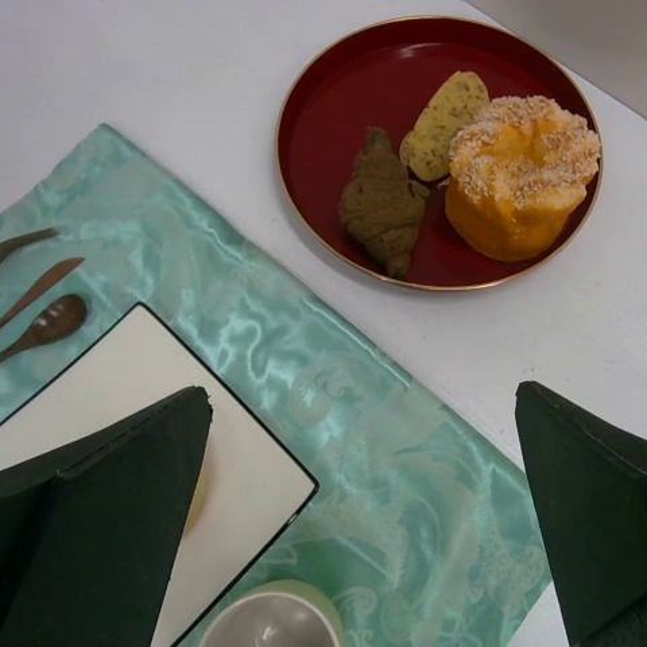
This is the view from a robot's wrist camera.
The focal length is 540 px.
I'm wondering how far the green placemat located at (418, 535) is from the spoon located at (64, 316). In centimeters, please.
33.5cm
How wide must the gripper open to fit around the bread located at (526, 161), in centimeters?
10.8cm
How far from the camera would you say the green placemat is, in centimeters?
39.7cm
